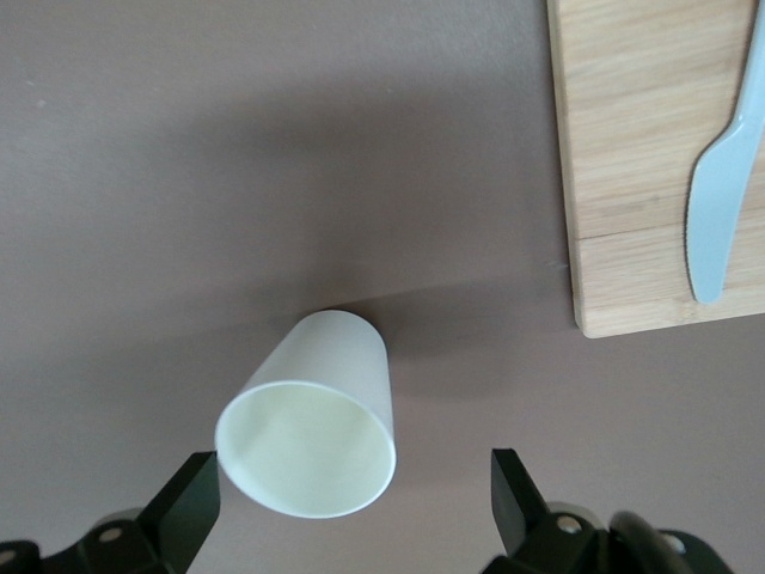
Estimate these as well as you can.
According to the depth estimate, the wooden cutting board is 19.0 cm from the camera.
